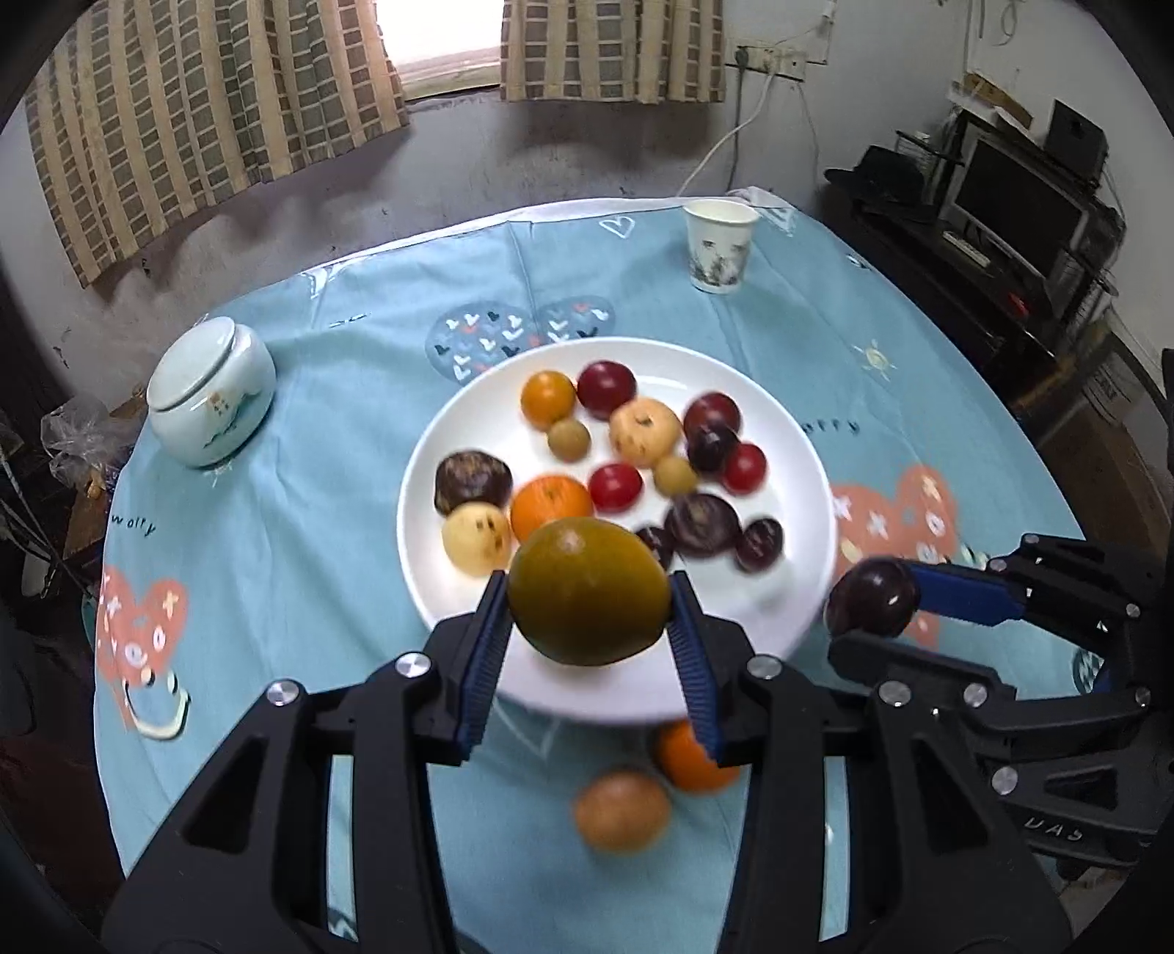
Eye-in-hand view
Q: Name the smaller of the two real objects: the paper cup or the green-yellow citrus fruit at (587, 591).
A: the green-yellow citrus fruit
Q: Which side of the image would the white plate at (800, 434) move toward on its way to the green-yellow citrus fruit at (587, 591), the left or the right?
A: left
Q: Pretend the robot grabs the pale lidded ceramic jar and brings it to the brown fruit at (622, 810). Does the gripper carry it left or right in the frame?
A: right
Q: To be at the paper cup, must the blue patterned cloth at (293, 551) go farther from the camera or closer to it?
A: farther
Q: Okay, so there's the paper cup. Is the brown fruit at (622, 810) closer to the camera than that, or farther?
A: closer
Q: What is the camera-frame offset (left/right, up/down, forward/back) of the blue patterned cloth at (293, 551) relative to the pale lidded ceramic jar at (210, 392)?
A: 10.0 cm right, then 11.5 cm down, then 0.7 cm back
